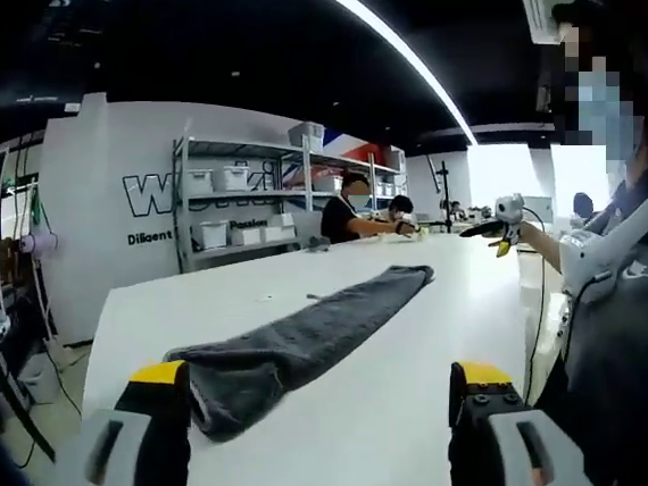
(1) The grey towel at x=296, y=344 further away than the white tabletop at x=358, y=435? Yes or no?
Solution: Yes.
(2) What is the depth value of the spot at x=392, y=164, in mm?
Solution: 5052 mm.
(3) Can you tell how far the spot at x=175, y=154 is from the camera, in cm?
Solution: 220.5 cm.
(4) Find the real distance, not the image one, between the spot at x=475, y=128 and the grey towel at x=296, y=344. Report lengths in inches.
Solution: 242.9 in.
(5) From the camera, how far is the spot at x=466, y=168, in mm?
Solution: 5353 mm.
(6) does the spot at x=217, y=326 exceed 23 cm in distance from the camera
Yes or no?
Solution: Yes.
